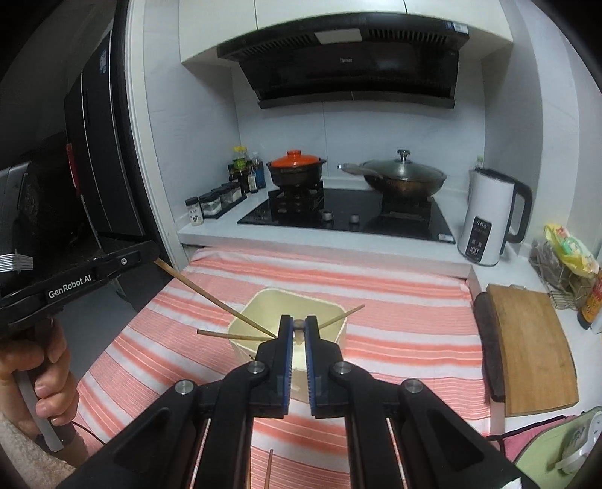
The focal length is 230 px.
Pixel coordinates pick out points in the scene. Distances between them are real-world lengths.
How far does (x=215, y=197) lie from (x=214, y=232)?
0.649 feet

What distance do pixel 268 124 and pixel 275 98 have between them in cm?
18.2

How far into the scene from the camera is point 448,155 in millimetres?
811

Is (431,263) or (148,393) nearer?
(148,393)

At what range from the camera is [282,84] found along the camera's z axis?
0.784 meters

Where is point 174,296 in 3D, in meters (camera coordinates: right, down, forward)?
(-0.353, 0.107, 0.596)

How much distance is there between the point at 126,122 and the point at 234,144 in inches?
24.73

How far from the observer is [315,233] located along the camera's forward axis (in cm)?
70.2

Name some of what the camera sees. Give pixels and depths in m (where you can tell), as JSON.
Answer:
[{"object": "wooden cutting board", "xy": [534, 339]}, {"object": "lidded wok", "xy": [405, 177], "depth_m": 0.612}, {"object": "white kettle", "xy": [489, 218], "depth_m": 0.416}, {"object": "holder", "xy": [263, 301], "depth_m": 0.404}, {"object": "stove", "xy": [346, 214], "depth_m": 0.789}, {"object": "orange-lidded pot", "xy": [295, 169], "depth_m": 0.797}]

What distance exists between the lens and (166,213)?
0.780 m

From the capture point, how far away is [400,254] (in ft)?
1.857

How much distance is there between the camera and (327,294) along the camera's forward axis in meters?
0.551

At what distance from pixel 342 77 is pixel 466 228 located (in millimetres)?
721

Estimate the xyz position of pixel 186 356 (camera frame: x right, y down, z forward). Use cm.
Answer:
(-23.6, 20.7, 42.3)

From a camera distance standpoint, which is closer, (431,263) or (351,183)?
(431,263)

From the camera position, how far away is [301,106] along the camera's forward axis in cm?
94.1

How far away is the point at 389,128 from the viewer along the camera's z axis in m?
0.863

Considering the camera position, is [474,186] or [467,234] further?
[467,234]
